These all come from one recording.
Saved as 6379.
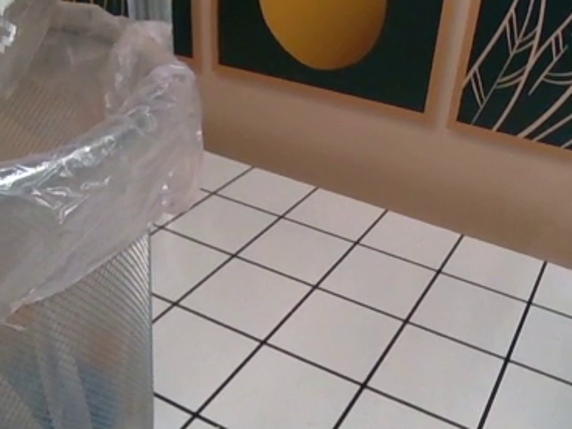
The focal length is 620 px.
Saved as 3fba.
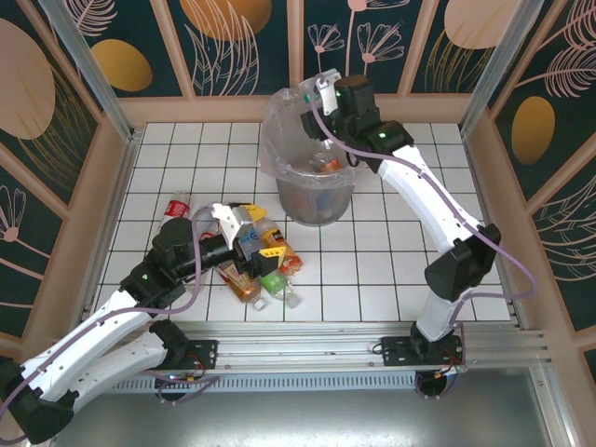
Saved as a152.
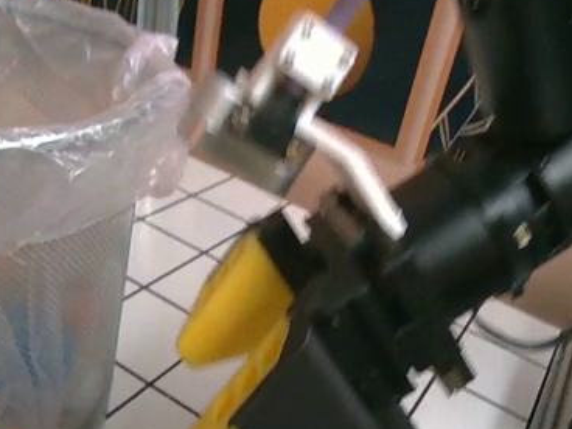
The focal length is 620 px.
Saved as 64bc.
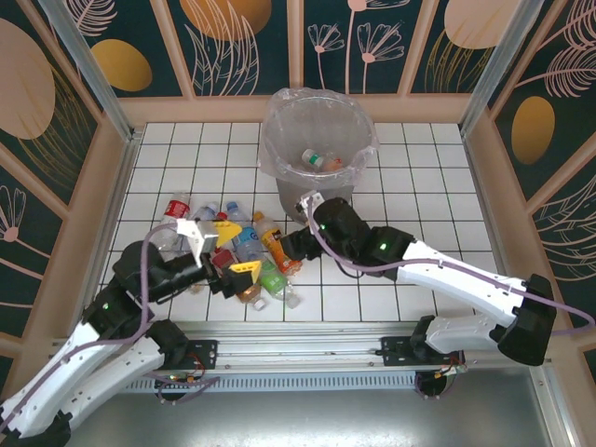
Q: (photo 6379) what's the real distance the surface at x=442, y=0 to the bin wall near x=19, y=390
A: About 615 mm, straight-line.
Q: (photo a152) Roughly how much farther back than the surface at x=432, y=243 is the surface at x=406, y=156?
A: Roughly 631 mm.
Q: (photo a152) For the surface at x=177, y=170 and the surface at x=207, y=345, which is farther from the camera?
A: That would be the surface at x=177, y=170.
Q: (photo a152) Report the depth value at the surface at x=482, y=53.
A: I'd say 191 mm.
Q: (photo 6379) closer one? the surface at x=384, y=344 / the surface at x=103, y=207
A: The closer one is the surface at x=103, y=207.
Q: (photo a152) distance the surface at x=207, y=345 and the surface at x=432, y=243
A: 115 mm
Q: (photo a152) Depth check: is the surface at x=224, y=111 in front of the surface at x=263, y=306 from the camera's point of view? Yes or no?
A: yes
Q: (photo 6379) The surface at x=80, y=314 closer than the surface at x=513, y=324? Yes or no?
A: yes
